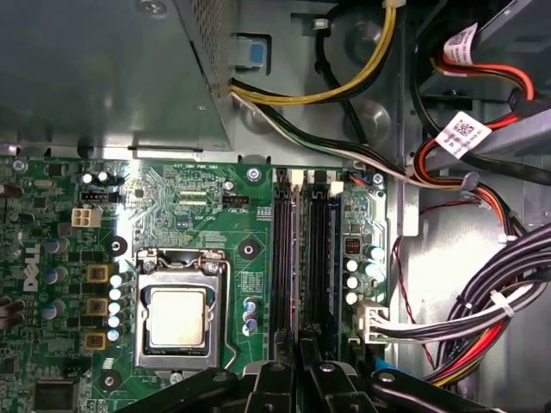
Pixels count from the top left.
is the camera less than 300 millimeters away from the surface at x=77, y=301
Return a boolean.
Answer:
True
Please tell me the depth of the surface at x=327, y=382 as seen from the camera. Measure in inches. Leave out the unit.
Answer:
3.7
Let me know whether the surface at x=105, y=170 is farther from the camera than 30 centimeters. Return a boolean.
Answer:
False
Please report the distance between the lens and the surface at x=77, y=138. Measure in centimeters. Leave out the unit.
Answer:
18.5
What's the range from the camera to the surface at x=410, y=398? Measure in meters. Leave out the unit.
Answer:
0.089
